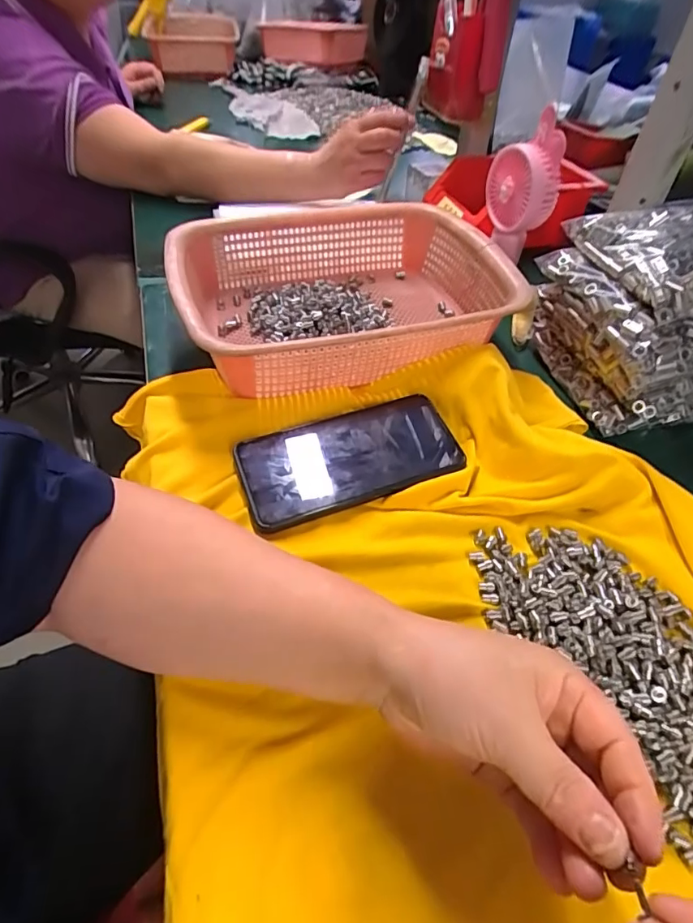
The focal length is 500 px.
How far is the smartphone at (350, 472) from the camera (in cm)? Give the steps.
Opposite edges: (242, 492), (450, 431)
Real size across the line of sight ~ 16.1 cm
Size in the image = sqrt((450 - 242)**2 + (492 - 431)**2) = 217 px
Depth = focal length * real size / size in the image = 500 * 16.1 / 217 = 37.1 cm
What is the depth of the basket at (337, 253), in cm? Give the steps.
Opposite edges: (180, 317), (525, 278)
Real size across the line of sight ~ 32.3 cm
Size in the image = sqrt((525 - 180)**2 + (317 - 278)**2) = 347 px
Depth = focal length * real size / size in the image = 500 * 32.3 / 347 = 46.5 cm
